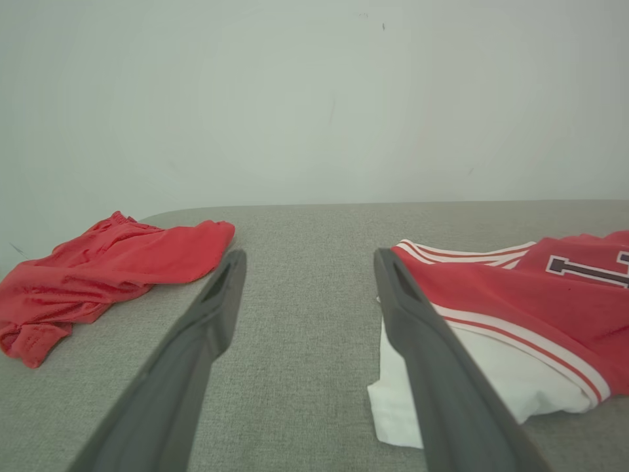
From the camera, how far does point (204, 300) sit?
0.085 m

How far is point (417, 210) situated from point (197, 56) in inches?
18.20

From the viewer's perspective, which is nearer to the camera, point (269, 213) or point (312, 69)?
point (269, 213)

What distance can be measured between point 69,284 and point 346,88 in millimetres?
517

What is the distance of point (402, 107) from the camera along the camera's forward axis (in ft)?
1.943

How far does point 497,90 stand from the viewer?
57.6 cm

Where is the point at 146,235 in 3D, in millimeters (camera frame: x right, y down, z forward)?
(-183, 0, 340)

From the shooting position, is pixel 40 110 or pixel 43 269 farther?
pixel 40 110

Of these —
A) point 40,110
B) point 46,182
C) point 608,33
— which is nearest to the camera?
point 608,33

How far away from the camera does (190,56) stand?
56.2cm

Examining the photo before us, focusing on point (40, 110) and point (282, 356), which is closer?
point (282, 356)

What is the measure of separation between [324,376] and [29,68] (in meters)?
0.761

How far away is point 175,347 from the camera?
0.227ft

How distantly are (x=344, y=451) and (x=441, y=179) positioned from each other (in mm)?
577

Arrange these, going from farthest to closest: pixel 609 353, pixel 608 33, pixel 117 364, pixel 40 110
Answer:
pixel 40 110, pixel 608 33, pixel 117 364, pixel 609 353

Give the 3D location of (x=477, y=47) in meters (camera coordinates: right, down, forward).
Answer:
(0.276, -0.320, 0.548)

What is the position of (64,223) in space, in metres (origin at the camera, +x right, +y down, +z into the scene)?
(-0.573, -0.028, 0.700)

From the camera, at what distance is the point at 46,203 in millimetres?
678

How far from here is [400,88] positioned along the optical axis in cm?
57.8

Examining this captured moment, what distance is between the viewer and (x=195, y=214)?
51.9 centimetres

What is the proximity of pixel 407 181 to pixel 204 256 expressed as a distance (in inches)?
18.05

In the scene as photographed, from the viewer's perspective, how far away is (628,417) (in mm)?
186

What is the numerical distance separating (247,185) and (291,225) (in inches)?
10.85
